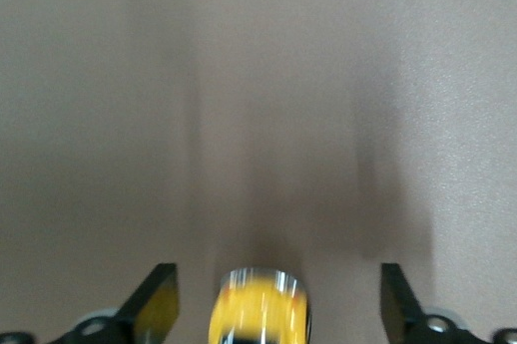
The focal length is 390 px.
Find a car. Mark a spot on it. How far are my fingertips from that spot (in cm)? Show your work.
Where the fingertips would meet: at (280, 275), depth ≈ 16.4 cm
Car: at (259, 322), depth ≈ 16.3 cm
Forward = object depth - fingertip depth = 16.3 - 16.4 = -0.1 cm
Right of the fingertips ≈ -0.9 cm
Down from the fingertips ≈ 2.0 cm
Distance = sqrt(forward^2 + right^2 + down^2) = sqrt((-0.1)^2 + (-0.9)^2 + 2.0^2) = 2.2 cm
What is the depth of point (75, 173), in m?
0.211
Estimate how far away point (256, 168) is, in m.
0.195
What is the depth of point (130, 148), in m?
0.206
